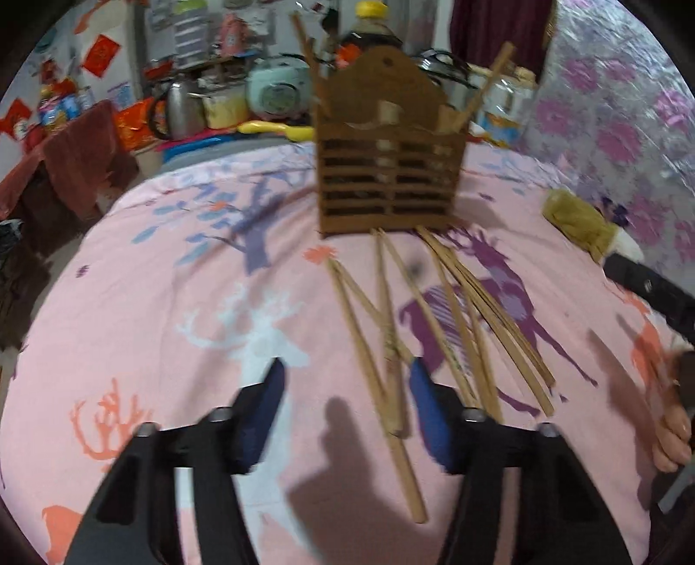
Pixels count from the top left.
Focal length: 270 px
If you stretched a string from the surface at <153, 194> straight to the surface at <431, 283>, how long would it be, in mm?
Answer: 466 mm.
What depth would a depth sensor at the camera report for the surface at <431, 283>, in mm?
Answer: 223 mm.
Which object lies further away from the lens, the surface at <419, 494> or the surface at <461, 512>?
Answer: The surface at <419, 494>.
